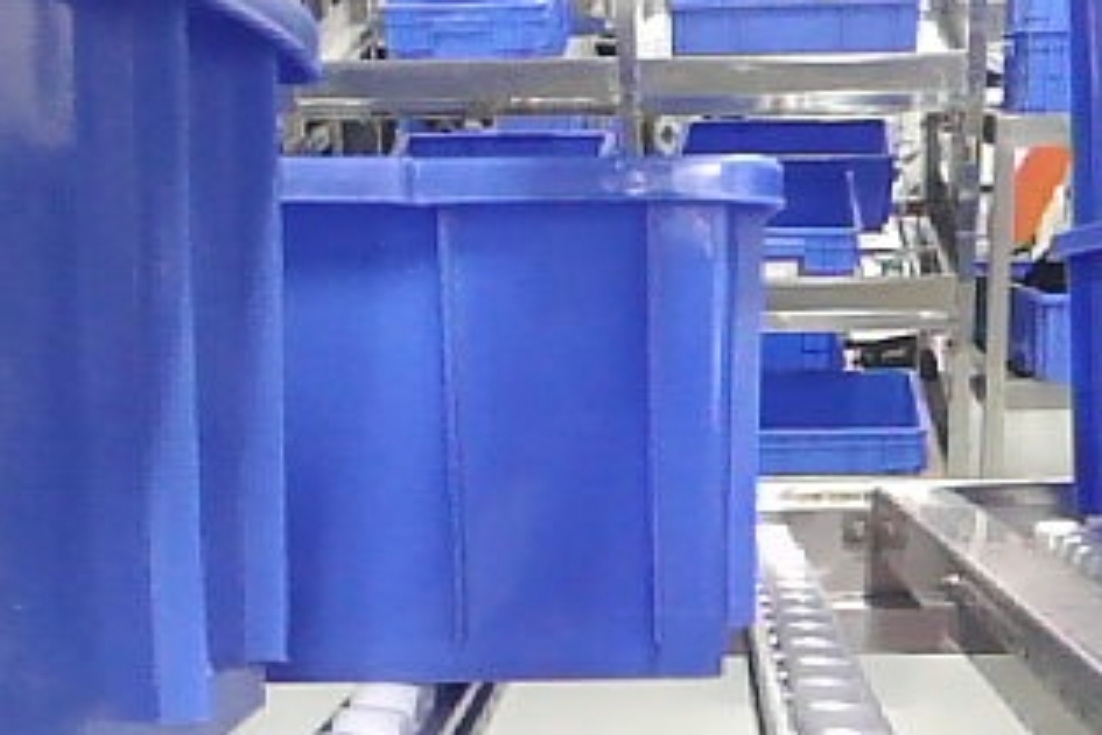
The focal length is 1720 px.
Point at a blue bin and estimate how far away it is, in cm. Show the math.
Position in the image: (519, 362)
Endpoints: (530, 162), (530, 677)
Span in pixels = 677 − 162 = 515 px
Actual span ≈ 16.8 cm
Distance from the camera = focal length × actual span / span in pixels = 1720 × 16.8 / 515 = 56.1 cm
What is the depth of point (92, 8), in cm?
27.0
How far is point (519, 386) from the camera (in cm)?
56.7
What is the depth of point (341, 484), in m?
0.571
